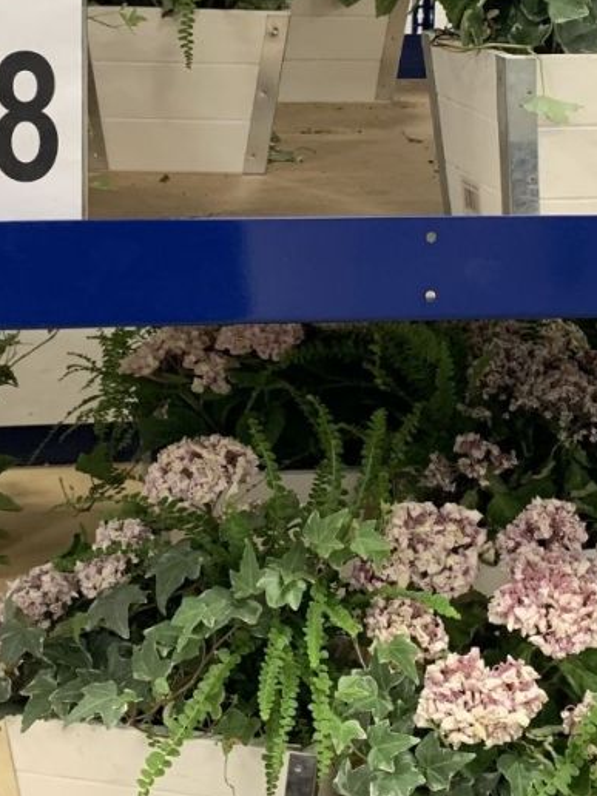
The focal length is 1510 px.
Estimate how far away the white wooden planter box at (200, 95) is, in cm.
119.9
